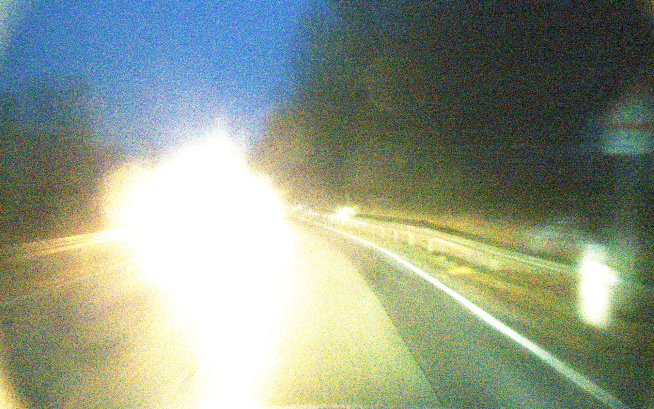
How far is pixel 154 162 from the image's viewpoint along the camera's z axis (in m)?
44.4

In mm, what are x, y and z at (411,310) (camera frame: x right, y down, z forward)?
(1174, 1551, 8172)

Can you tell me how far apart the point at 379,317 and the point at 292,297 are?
2.34 m

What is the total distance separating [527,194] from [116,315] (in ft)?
46.2

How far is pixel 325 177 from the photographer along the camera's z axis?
62.8 meters

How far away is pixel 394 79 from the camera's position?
26014 millimetres

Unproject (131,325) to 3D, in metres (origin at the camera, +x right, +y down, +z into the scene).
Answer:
(-2.64, 1.56, 7.23)

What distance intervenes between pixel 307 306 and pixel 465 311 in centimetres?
241

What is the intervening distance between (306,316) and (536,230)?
33.6 feet

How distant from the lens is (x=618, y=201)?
1439cm

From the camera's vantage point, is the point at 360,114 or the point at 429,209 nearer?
the point at 429,209

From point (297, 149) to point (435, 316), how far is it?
56044 mm

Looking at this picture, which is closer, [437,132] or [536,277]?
[536,277]

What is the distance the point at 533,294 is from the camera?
9029mm

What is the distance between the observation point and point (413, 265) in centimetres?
1389

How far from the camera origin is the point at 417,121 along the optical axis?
31.8 m

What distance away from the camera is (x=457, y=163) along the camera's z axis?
25330 mm

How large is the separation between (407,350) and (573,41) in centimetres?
476

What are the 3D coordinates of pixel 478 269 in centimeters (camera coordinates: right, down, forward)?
(351, 156, 1321)

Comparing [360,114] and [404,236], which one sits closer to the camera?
[404,236]

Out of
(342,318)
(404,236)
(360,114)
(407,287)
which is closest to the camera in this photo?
(342,318)

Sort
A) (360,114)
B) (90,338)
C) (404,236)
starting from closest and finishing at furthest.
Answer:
(90,338) → (404,236) → (360,114)

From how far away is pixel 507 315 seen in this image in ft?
25.1
